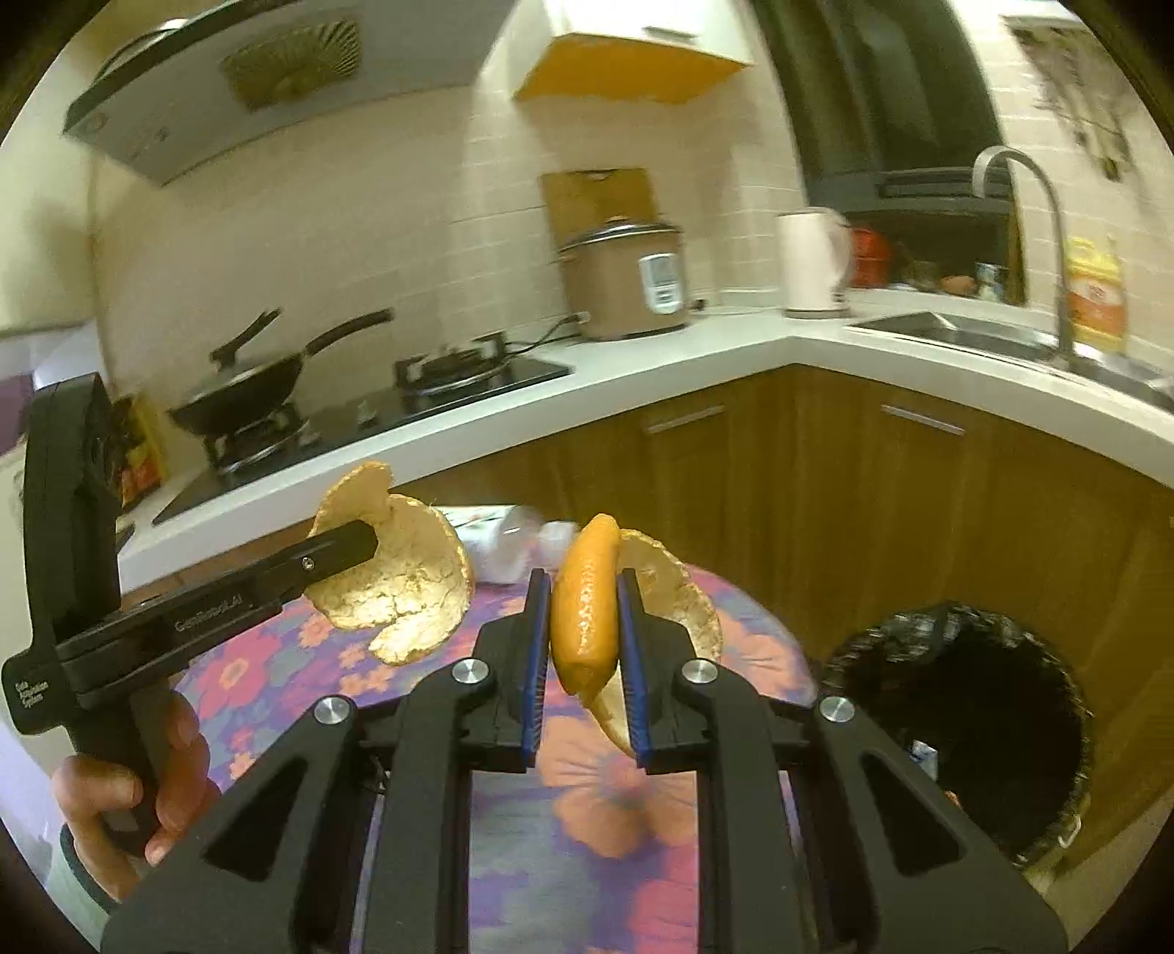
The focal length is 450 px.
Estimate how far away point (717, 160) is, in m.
1.022
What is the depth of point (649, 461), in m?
0.679
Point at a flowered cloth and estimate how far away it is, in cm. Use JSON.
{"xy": [585, 846], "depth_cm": 17.7}
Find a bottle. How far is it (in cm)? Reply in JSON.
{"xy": [507, 541], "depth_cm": 38.0}
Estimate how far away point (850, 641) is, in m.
0.322
